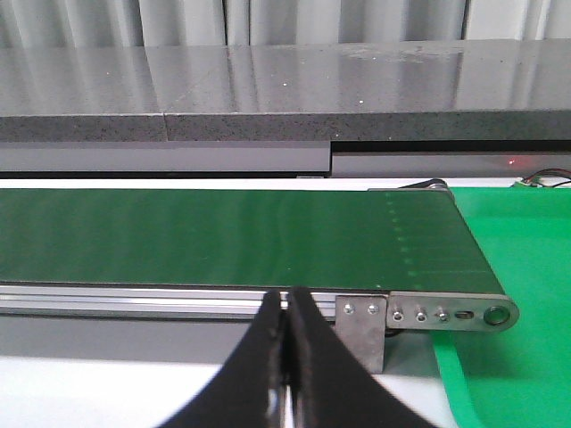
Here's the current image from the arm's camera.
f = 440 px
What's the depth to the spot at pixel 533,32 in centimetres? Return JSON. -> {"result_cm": 103.3}
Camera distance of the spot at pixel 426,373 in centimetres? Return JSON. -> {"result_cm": 31.5}
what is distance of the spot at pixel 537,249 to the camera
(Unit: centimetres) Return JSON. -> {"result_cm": 43.7}
